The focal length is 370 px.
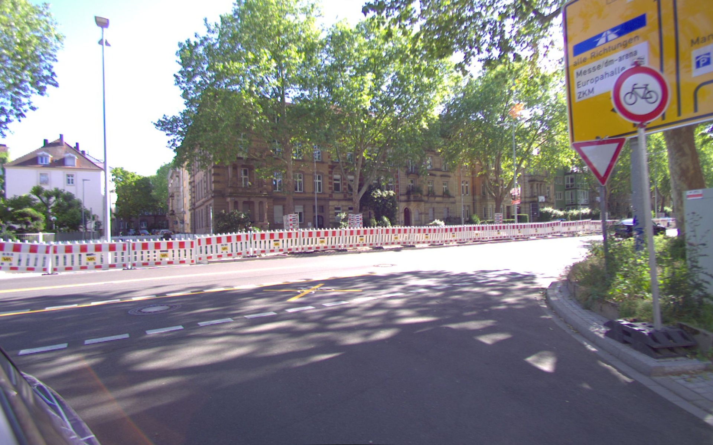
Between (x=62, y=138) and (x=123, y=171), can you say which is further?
(x=123, y=171)

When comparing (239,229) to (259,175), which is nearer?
(259,175)

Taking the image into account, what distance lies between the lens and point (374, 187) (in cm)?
4634

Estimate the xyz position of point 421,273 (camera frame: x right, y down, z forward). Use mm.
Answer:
(2072, 1479, 10841)

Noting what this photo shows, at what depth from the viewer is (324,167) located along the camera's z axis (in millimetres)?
44520

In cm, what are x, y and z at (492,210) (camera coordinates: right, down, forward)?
(2249, -169, 5885)

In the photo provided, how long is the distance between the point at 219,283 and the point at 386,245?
1084cm

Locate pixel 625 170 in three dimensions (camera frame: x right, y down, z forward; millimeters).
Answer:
(42665, -7670, 57616)

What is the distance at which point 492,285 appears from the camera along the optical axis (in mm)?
8459

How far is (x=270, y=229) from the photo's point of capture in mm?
39440

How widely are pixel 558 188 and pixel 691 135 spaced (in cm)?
7256

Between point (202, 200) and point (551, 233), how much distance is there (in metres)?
36.4

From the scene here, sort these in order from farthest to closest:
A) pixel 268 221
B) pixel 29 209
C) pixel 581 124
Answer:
pixel 268 221, pixel 29 209, pixel 581 124

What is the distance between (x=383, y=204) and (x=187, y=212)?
94.6ft

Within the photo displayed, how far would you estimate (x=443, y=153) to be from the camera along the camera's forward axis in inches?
2009

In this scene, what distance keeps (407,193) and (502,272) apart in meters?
40.6

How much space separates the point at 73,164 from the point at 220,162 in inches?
1694

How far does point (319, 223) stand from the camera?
146 ft

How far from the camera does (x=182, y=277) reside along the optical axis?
10815 mm

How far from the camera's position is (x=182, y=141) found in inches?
1078

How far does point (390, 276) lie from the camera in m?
10.4

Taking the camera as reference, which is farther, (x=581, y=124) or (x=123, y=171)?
(x=123, y=171)

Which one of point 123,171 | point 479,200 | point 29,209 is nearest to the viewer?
point 29,209
